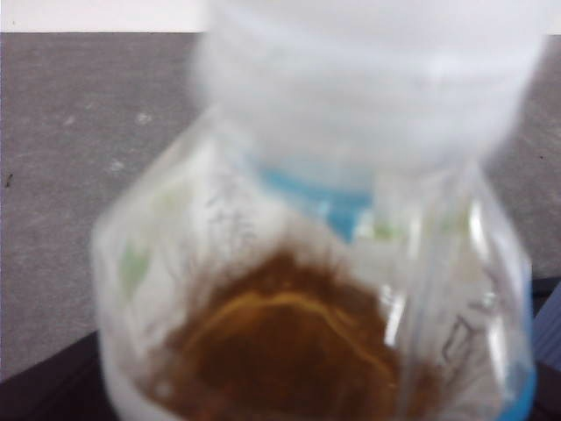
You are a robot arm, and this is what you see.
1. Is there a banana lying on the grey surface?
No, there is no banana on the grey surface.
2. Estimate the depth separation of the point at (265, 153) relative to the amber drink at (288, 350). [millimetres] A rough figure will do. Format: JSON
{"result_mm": 168}
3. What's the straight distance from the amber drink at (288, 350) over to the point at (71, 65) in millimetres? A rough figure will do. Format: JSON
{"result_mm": 424}
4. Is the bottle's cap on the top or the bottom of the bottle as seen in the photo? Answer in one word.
Top
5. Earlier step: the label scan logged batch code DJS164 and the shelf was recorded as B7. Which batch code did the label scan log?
Batch code DJS164
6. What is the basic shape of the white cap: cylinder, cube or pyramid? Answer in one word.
Cylinder
